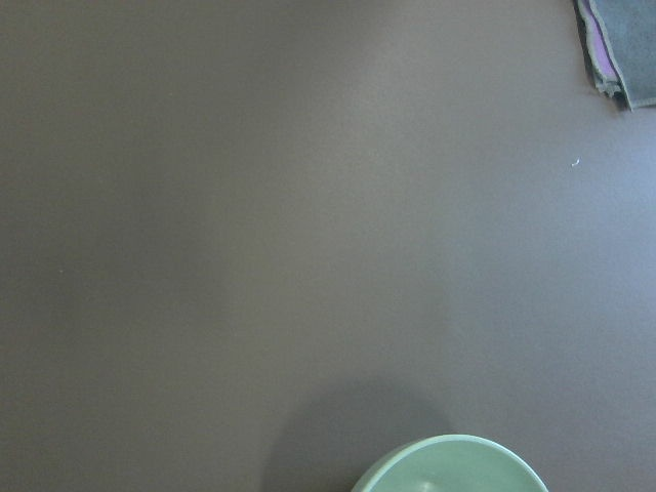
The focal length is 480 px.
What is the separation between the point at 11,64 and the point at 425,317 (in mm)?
302

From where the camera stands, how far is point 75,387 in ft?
0.839

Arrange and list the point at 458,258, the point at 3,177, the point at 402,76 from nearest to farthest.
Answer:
the point at 3,177 < the point at 458,258 < the point at 402,76

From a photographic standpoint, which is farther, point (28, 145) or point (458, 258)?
point (458, 258)

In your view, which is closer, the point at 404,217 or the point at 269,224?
the point at 269,224

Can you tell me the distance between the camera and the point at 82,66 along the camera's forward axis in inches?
11.64

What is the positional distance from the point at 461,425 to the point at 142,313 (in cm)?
21.2

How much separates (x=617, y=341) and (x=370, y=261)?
20.4cm

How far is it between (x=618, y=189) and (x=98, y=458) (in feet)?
1.380

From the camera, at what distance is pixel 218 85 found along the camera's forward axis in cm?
31.8

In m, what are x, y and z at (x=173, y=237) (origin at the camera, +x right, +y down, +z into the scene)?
(-0.093, -0.007, 0.288)

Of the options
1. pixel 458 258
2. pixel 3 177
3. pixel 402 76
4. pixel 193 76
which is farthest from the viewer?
pixel 402 76

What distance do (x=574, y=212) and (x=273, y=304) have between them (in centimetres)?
25.0

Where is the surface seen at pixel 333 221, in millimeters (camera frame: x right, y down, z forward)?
(3, -18, 318)

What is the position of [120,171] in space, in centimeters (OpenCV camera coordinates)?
(-12.6, -4.7, 28.8)

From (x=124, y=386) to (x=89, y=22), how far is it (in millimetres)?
228

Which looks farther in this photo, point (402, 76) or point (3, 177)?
point (402, 76)

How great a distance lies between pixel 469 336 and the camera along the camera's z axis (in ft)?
1.072

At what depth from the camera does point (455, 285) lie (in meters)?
0.332

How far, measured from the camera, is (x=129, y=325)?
0.886ft

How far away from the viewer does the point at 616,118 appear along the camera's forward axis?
412 millimetres

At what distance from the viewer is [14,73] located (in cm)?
28.4

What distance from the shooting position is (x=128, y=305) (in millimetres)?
272
